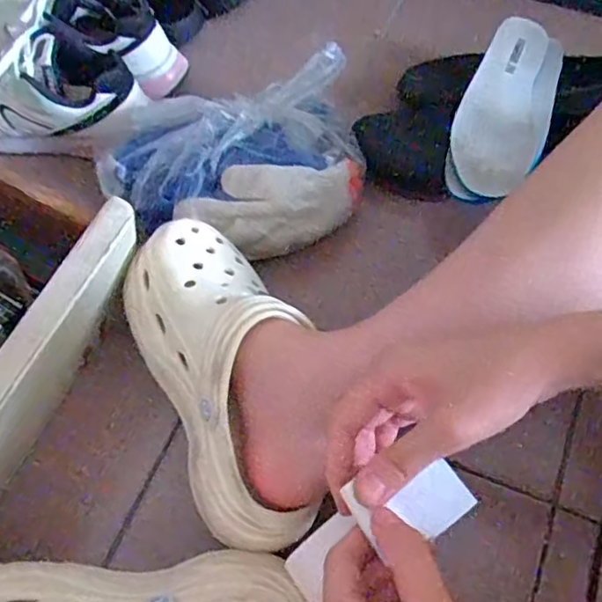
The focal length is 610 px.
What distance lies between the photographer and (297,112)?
556 mm

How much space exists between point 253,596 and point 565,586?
0.240 m

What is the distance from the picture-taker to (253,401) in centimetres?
41.4

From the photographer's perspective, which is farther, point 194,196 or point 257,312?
point 194,196

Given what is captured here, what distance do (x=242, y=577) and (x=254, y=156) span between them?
336 mm

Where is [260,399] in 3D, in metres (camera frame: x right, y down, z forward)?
(-0.027, 0.067, 0.413)

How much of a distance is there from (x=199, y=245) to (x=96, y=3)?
34.6 cm

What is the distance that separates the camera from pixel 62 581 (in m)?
0.390

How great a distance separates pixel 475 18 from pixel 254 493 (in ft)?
2.434

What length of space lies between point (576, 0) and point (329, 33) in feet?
1.097

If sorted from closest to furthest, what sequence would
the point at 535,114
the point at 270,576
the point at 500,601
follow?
the point at 270,576, the point at 500,601, the point at 535,114

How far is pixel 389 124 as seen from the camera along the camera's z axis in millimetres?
607

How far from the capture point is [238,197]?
0.529m

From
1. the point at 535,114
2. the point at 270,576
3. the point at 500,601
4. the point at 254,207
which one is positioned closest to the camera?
the point at 270,576

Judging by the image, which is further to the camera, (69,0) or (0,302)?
(69,0)

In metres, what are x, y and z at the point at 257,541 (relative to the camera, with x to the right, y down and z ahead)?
(-0.030, 0.164, 0.412)

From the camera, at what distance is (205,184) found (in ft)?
1.751

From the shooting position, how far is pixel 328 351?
40.6 cm

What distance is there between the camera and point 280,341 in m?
0.412

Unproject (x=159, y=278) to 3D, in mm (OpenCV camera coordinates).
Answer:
(-108, -17, 462)

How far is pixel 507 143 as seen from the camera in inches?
22.94

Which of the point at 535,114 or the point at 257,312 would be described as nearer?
the point at 257,312

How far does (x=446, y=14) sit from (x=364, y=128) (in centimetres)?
38.5
